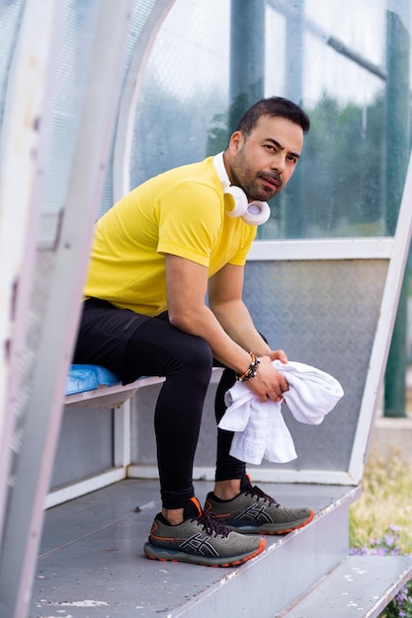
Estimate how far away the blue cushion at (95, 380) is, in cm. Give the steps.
Edge pixels: (65, 391), (119, 381)
Physical size ≈ 15.7 cm
Size in the image = √((119 − 65)² + (391 − 381)²) = 55 px
Focal length ≈ 980 px
Depth = focal length × physical size ÷ size in the image = 980 × 15.7 ÷ 55 = 279.7 cm
